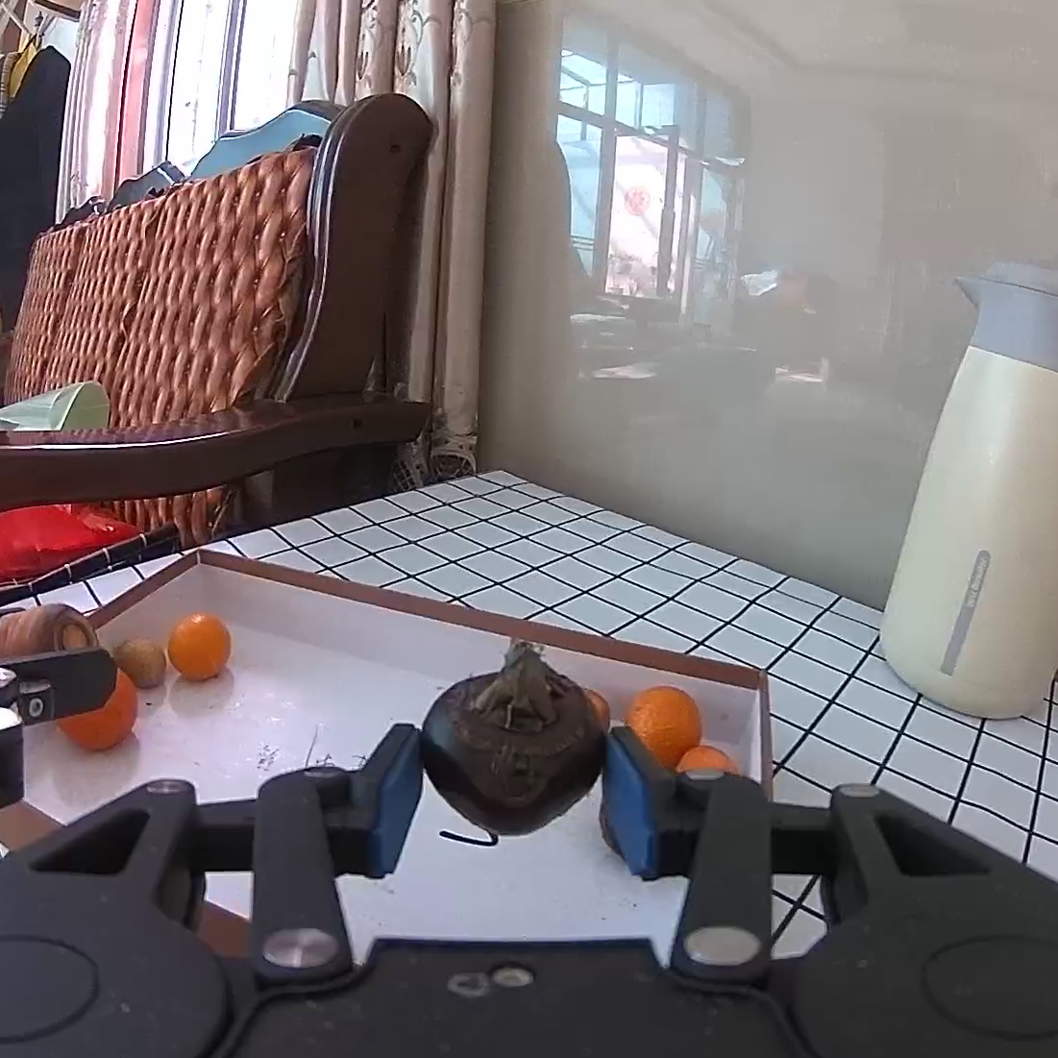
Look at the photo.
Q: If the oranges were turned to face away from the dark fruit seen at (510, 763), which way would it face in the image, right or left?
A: Left
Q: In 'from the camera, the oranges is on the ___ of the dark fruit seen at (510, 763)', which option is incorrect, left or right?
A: Right
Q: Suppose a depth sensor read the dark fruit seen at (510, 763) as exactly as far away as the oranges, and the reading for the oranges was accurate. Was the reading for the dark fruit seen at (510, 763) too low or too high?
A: Too high
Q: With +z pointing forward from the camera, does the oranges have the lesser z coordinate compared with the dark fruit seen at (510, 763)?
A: No
